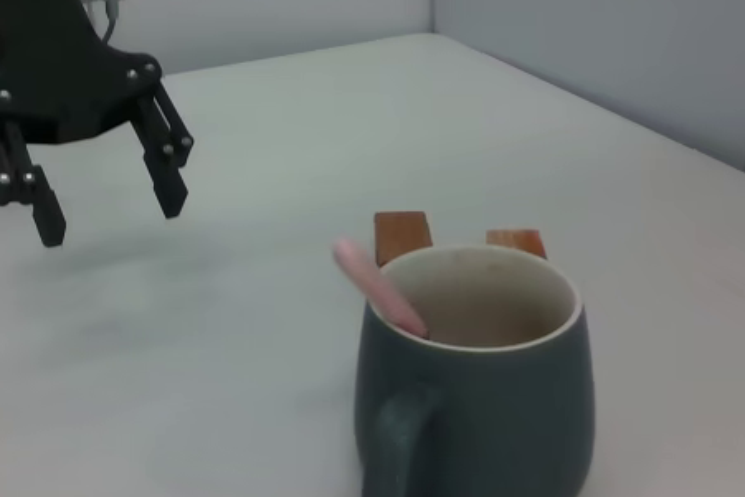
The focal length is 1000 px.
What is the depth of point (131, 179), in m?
0.718
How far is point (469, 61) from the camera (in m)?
0.925
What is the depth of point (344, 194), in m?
0.674
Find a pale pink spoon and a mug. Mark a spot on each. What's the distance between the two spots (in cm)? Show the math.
Pale pink spoon: at (357, 263), depth ~ 34.8 cm
Mug: at (474, 415), depth ~ 34.7 cm
Difference in the image plane ~ 6.6 cm
Depth difference = 34.8 - 34.7 = 0.1 cm
Straight-line distance = sqrt(difference in the image plane**2 + depth difference**2) = sqrt(6.6**2 + 0.1**2) = 6.6 cm
